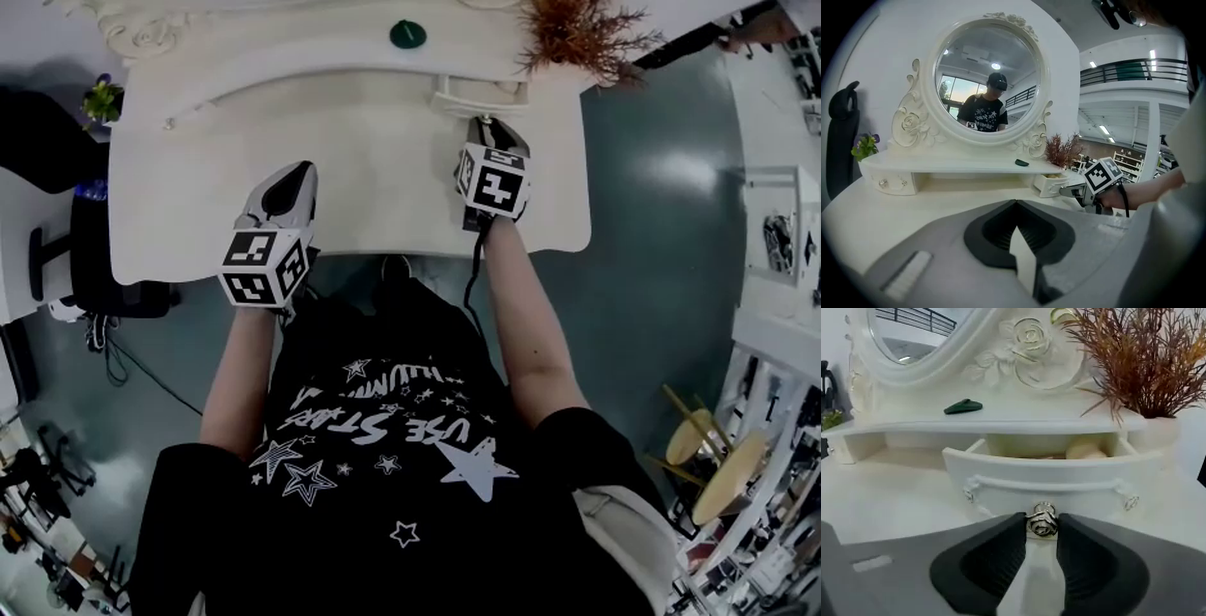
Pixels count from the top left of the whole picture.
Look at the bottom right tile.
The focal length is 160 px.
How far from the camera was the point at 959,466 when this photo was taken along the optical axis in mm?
126

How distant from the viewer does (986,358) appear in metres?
0.227

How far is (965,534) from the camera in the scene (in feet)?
0.265

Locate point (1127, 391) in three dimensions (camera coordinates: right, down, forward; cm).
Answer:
(12.8, -7.9, 13.5)

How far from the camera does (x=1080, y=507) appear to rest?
0.104 meters

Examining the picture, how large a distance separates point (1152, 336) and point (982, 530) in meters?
0.222

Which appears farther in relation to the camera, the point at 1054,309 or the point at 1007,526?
the point at 1054,309

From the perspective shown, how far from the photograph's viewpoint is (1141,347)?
0.101 metres

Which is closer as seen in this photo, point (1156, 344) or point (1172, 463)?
point (1156, 344)

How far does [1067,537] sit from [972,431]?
128 millimetres

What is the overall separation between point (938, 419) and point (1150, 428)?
0.257 meters

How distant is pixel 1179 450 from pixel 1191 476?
0.046m

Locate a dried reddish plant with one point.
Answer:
(1151,354)

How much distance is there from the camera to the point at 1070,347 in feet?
0.589

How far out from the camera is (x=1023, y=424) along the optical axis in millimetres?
137

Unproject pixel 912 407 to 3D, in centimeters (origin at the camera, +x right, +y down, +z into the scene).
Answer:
(-22.3, -11.0, 31.0)

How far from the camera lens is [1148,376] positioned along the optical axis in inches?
4.38

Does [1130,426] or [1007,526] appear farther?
[1130,426]
